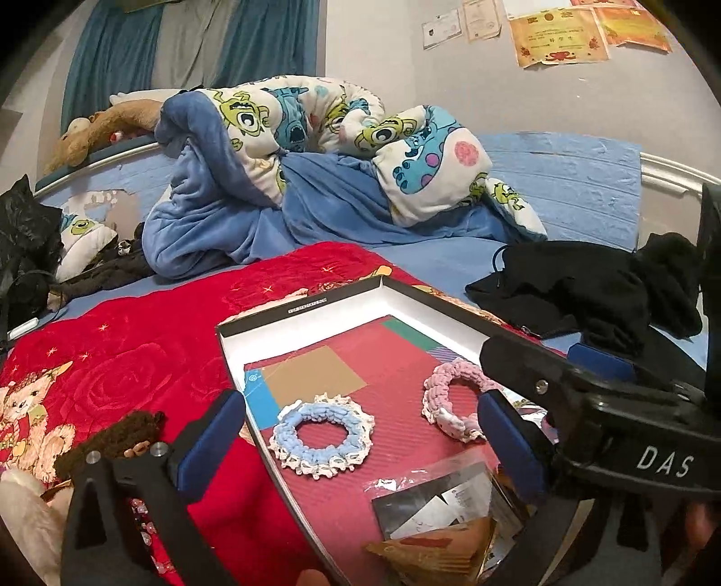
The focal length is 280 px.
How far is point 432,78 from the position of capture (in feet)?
3.02

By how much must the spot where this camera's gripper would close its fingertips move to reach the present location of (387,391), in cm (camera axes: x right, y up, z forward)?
(2.1, -3.0, 7.9)

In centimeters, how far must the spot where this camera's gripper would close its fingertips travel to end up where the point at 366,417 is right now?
5.1

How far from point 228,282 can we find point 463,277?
0.43 m

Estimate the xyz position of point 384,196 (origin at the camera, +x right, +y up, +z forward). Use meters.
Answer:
(0.068, 0.326, 0.751)

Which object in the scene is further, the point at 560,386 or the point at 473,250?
the point at 473,250

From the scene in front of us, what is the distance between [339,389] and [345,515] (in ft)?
0.35

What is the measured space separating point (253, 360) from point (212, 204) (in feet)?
1.80

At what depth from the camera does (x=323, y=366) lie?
0.792 feet

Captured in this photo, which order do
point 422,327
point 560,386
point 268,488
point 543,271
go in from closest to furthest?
point 560,386 → point 268,488 → point 422,327 → point 543,271

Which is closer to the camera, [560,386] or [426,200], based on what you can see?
[560,386]

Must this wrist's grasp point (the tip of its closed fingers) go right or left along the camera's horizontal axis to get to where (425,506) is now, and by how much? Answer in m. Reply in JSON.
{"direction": "right", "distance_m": 0.034}

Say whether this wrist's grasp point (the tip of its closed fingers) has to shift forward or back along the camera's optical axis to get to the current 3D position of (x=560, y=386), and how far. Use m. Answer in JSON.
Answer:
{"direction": "back", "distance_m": 0.066}

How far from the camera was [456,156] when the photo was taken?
0.65 meters

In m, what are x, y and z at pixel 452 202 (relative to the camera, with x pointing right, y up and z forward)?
(0.258, 0.301, 0.710)

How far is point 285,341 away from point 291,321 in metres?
0.03

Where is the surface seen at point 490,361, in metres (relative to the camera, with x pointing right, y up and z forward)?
(0.054, -0.022, 0.105)

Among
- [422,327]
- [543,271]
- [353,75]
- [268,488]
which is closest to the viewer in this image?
[268,488]

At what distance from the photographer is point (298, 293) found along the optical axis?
1.298 ft

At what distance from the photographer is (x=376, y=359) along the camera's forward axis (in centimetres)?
24.7

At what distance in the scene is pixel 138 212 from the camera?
798 mm

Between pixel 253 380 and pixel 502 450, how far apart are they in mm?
203

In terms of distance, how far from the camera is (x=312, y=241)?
653mm

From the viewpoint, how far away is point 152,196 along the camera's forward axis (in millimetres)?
805

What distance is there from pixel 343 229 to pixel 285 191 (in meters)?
0.20

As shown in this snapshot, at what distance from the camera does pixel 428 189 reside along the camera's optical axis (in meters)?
0.68

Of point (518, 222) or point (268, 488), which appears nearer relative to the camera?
point (268, 488)
